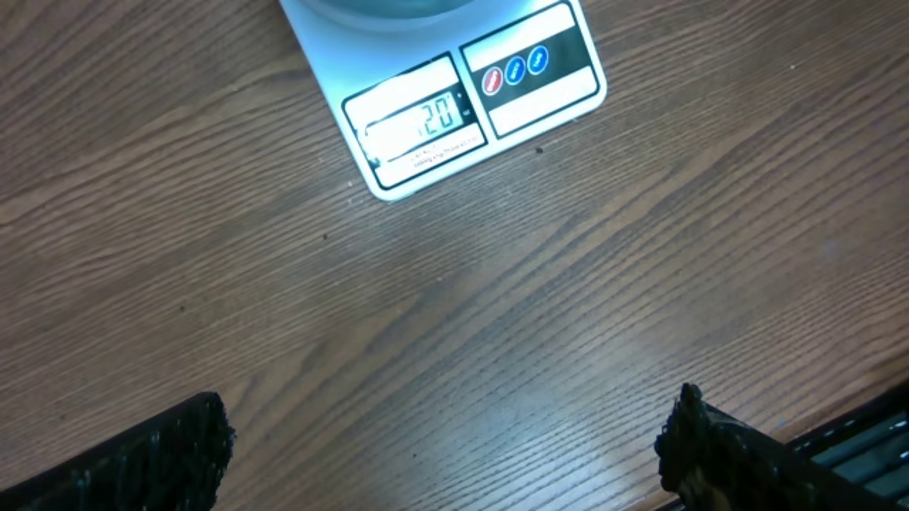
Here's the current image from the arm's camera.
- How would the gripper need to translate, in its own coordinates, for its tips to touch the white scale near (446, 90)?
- left by 5 millimeters; up by 42 millimeters; forward by 207 millimeters
